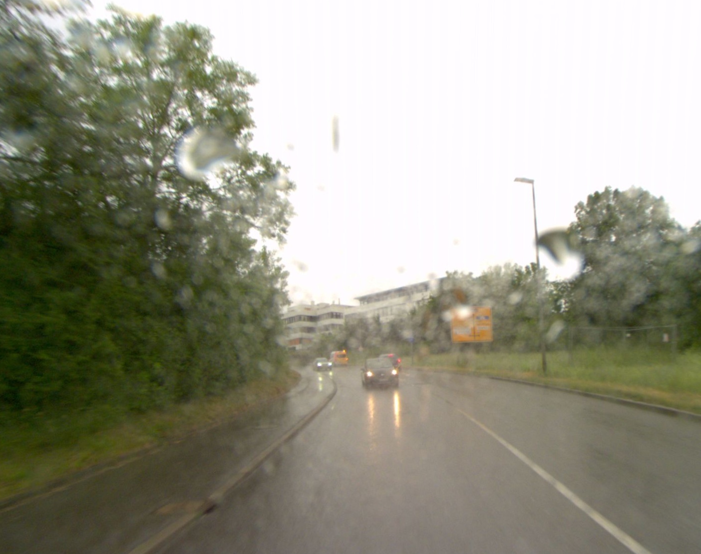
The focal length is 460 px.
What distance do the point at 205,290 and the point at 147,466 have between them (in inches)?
230

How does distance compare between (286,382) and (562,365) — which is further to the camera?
(286,382)

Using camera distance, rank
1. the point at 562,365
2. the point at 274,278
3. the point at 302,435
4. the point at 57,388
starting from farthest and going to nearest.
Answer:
the point at 274,278 → the point at 562,365 → the point at 302,435 → the point at 57,388

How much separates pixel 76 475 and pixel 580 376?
14709mm

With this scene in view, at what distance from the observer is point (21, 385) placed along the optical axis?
8.23m

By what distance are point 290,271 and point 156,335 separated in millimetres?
19882

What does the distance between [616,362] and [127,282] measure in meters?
15.9

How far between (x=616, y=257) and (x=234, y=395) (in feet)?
105

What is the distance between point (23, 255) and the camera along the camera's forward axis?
903 cm

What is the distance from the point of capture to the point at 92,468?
22.9 ft

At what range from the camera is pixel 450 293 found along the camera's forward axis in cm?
5290

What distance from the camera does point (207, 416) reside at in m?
11.7

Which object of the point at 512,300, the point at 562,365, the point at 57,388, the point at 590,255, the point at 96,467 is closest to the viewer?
the point at 96,467

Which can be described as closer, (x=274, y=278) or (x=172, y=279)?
(x=172, y=279)

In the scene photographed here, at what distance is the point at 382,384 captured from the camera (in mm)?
21753

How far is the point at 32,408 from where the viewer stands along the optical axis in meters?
8.39

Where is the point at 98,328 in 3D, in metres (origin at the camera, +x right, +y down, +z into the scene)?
(-4.61, 1.03, 8.94)

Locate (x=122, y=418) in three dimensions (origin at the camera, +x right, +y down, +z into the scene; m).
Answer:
(-4.06, 2.60, 8.37)

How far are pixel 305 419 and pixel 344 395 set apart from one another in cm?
804

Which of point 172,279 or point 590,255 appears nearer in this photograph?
point 172,279

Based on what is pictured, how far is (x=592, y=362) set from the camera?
16316 millimetres

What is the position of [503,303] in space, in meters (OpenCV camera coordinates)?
(21.91, 3.83, 62.82)

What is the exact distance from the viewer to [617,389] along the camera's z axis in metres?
11.7
